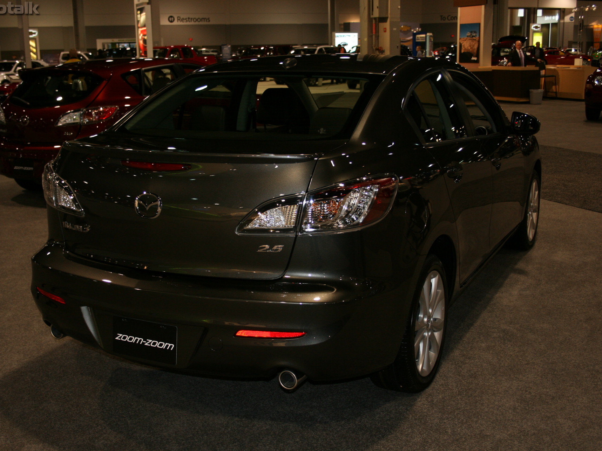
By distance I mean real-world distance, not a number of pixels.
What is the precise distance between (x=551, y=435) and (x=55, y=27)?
5904 cm

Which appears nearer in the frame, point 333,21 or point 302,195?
point 302,195

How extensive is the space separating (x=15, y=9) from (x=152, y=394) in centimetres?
3725

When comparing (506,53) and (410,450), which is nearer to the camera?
(410,450)

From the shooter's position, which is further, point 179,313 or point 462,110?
point 462,110

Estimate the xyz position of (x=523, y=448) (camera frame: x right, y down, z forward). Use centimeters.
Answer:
(90, 91, 257)

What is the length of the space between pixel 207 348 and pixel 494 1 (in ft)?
79.4

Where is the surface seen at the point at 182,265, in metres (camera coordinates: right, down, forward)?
(-0.45, 0.15, 2.42)

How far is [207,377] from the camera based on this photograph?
8.66 ft

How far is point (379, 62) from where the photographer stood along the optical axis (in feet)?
10.4

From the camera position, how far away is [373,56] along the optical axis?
3.37 meters

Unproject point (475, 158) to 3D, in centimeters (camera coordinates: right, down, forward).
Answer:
(96, -37, 346)

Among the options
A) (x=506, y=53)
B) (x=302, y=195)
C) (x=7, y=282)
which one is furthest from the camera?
(x=506, y=53)

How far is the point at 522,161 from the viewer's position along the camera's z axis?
445 centimetres

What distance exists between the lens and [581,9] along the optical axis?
5330 centimetres

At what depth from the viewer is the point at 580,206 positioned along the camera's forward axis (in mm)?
6784

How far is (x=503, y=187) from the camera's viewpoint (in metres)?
4.00

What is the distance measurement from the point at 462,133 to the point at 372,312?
1.51m

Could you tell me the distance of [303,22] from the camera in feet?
185

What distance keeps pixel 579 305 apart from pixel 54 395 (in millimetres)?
3192

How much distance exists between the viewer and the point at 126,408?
294 centimetres

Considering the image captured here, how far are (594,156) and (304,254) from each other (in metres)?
8.98

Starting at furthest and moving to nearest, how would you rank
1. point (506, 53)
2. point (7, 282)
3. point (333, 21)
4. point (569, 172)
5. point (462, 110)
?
point (333, 21)
point (506, 53)
point (569, 172)
point (7, 282)
point (462, 110)
